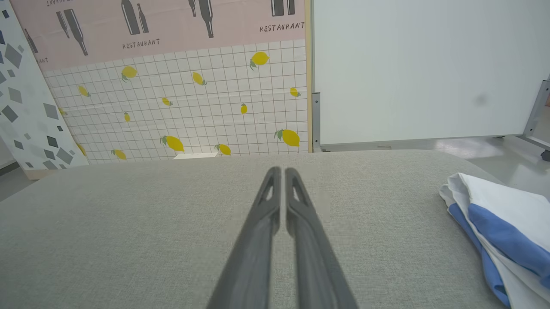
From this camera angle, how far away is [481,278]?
0.692 ft

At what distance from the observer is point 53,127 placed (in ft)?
3.548

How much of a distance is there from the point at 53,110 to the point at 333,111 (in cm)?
141.9

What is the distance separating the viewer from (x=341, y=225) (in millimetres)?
285

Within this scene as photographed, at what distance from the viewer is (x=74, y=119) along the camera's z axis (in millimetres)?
1054

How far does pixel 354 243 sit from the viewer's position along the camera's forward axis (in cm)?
25.7

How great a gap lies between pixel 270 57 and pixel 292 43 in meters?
0.101

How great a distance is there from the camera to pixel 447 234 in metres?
0.261

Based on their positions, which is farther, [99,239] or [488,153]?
[488,153]

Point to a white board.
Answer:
(430, 68)

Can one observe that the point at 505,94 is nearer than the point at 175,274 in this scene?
No

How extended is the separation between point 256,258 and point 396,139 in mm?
1228

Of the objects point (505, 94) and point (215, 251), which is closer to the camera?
point (215, 251)

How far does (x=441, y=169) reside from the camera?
0.400 m

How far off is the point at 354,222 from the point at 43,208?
0.558 m

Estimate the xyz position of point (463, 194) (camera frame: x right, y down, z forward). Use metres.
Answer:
(0.247, 0.053, 0.275)

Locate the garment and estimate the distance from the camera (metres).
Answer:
(498, 222), 0.220 metres

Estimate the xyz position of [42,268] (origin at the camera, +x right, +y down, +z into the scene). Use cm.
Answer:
(-31.1, 15.2, 26.3)

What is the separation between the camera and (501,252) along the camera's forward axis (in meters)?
0.209
